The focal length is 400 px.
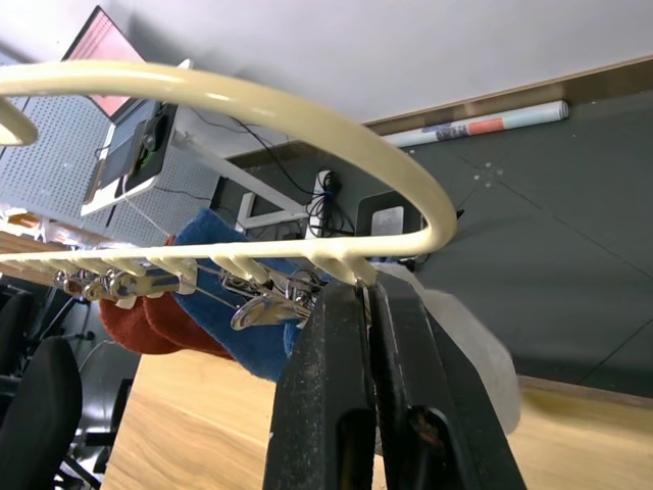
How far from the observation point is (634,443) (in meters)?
0.259

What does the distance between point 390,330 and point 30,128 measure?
0.326 ft

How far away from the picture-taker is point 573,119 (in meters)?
1.071

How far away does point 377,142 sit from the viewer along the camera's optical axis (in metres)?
0.061

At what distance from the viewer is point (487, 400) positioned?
0.063 meters

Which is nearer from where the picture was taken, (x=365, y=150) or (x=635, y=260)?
(x=365, y=150)

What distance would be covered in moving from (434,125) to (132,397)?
3.740ft

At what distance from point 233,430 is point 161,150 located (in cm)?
78.8

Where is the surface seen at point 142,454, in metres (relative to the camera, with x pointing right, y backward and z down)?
(-0.272, -0.579, 0.307)

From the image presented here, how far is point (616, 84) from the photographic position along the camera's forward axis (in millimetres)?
974

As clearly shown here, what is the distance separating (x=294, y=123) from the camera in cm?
6.0

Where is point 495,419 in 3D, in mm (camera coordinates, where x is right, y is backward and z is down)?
(26, -61, 27)

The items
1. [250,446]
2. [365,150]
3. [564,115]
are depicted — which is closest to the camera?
[365,150]

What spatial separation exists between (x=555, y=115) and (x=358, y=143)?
1230 millimetres

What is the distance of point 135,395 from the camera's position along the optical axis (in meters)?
0.653

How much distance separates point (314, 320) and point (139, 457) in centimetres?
65.0

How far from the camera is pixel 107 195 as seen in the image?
47.93 inches

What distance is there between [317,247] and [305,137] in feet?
0.097

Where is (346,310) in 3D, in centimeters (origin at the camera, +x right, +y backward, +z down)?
(0.3, -7.6, 1.3)

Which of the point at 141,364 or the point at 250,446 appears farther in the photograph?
the point at 141,364

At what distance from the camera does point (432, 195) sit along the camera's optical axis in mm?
66

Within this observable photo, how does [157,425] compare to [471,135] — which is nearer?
[157,425]

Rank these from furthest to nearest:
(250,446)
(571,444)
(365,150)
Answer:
1. (250,446)
2. (571,444)
3. (365,150)
